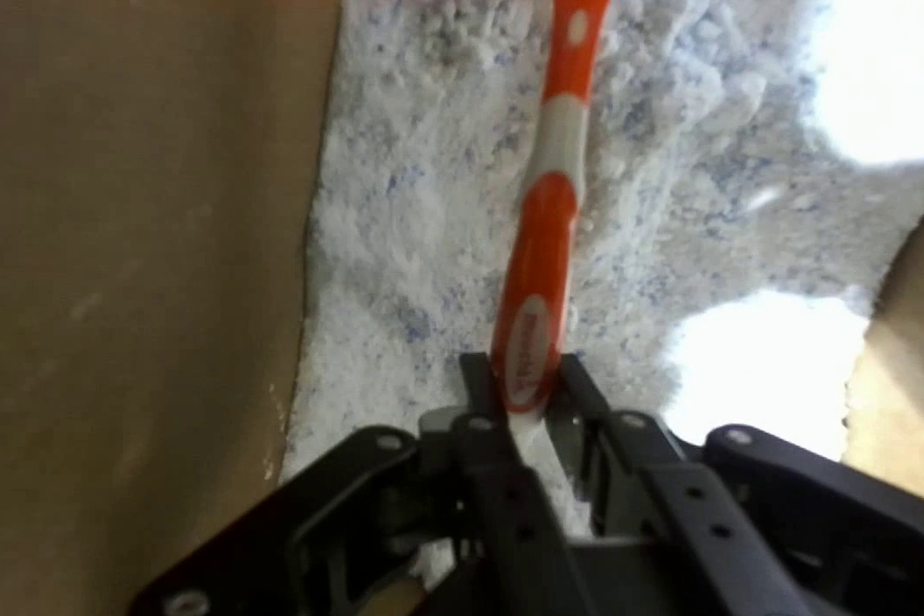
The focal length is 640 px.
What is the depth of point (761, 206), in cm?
17.4
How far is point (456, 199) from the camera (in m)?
0.173
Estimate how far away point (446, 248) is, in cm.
17.9
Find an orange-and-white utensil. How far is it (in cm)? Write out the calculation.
Position in the image: (536, 286)
Endpoints: (521, 201), (578, 211)
Span in the image = √((578 - 521)² + (211 - 201)²) = 58 px
Real span ≈ 1.3 cm
Depth = focal length · real span / span in the image = 640 · 1.3 / 58 = 14.3 cm
